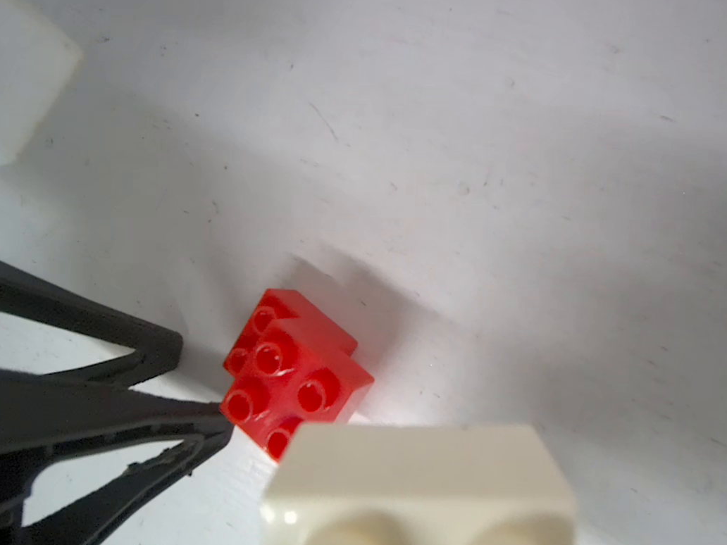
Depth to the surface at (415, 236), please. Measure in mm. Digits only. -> 162
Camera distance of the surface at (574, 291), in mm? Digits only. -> 146
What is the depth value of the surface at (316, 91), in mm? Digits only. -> 176
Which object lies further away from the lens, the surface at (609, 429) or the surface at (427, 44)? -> surface at (427, 44)
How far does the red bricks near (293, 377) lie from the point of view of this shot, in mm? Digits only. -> 146
